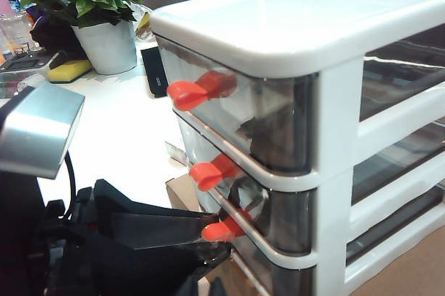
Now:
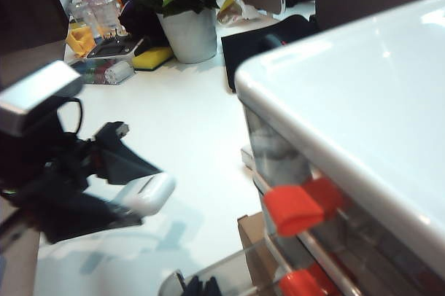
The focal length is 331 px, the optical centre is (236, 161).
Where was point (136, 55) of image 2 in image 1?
[51, 68]
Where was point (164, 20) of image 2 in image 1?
[80, 32]
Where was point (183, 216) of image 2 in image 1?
hidden
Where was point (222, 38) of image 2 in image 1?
[142, 51]
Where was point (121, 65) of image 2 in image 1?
[35, 78]
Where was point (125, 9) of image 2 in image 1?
[38, 23]
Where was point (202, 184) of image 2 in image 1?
[130, 176]
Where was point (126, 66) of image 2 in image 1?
[41, 79]
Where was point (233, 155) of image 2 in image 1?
[159, 149]
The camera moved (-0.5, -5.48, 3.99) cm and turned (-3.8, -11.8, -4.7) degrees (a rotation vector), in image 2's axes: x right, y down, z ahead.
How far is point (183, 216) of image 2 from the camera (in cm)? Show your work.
Match in image 1: hidden, so can't triangulate
Depth ~ 44.3 cm
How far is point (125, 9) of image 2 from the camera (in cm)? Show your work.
Match in image 1: (38, 23)
Lens distortion: small
Without the rotation = (38, 23) rotated by (3.8, 11.8, 4.7) degrees = (129, -2)
Disparity in y = -2 - 9 = -11 px
Pixels from centre = -2 - 161 = -163 px
Depth = (focal length * move down - pixels from centre * move ahead) / disparity = (331 * (-5.48) - (-163) * 3.99) / (-11) = (-1813.88 - (-650.37)) / (-11) = -1163.51 / (-11) = 105.8 cm
